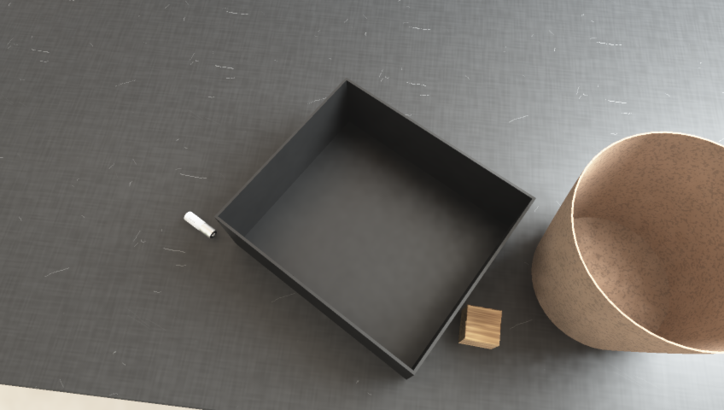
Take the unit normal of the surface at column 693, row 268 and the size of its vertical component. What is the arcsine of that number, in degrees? 7 deg.
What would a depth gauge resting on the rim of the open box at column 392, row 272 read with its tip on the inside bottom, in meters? 0.104 m.
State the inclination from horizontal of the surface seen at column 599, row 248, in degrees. 0 deg.
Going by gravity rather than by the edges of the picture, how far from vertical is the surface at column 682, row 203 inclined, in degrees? 7 deg.
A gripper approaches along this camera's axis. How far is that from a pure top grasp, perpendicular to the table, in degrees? 22 deg.
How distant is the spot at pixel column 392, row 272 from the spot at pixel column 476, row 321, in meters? 0.131 m.
